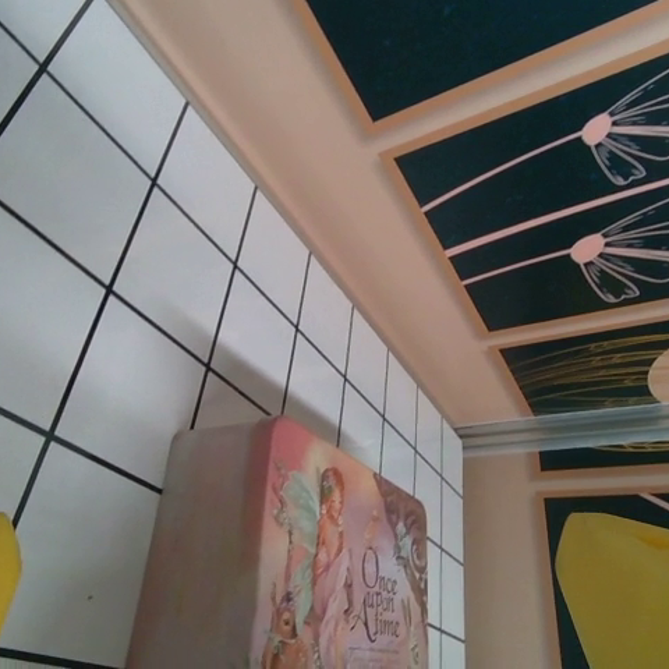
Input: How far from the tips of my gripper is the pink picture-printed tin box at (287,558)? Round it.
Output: Estimated at 23 cm.
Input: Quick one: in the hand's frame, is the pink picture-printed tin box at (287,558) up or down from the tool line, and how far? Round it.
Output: Go 17 cm down.
